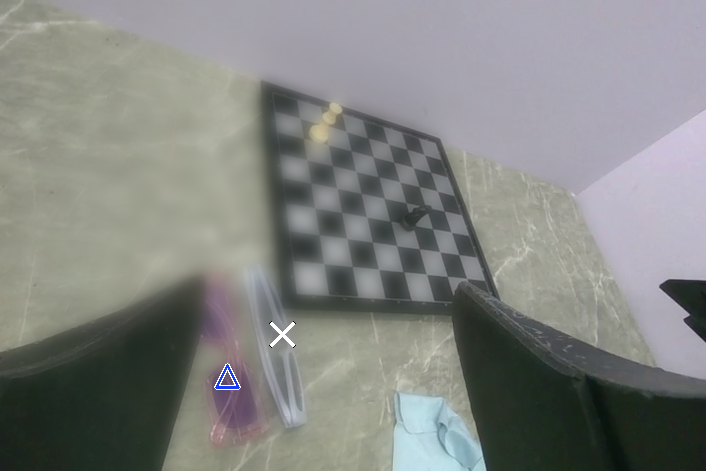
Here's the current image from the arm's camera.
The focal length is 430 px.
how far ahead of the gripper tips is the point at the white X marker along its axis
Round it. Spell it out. ten centimetres
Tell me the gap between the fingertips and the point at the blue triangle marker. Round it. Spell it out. twenty-five centimetres
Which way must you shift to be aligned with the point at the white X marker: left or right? left
